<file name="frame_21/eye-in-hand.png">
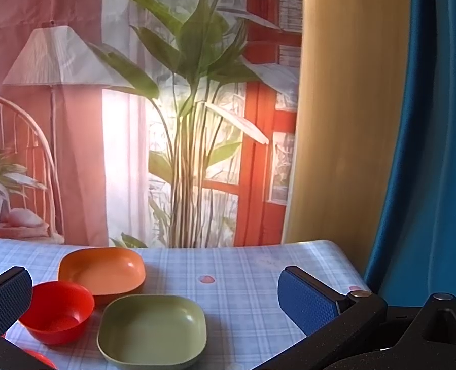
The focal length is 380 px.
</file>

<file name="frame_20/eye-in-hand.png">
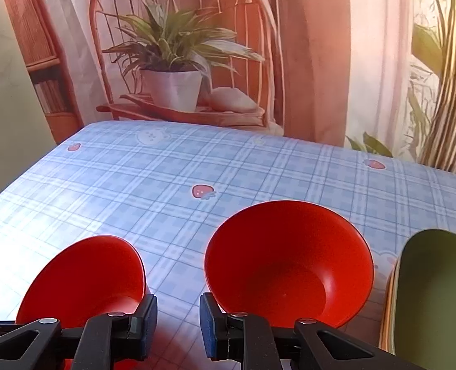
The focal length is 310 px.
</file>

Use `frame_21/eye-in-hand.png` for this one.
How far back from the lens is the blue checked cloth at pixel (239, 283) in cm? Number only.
65.2
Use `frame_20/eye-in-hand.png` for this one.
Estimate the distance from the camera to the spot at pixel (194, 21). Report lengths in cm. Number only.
48.9
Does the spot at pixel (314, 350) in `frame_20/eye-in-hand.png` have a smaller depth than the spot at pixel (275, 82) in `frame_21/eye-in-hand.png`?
yes
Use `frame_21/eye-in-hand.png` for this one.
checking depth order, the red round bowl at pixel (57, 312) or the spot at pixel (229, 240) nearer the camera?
red round bowl at pixel (57, 312)
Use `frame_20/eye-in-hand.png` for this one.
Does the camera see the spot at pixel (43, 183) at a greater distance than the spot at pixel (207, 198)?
yes
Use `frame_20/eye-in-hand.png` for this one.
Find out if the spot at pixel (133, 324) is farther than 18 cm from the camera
no
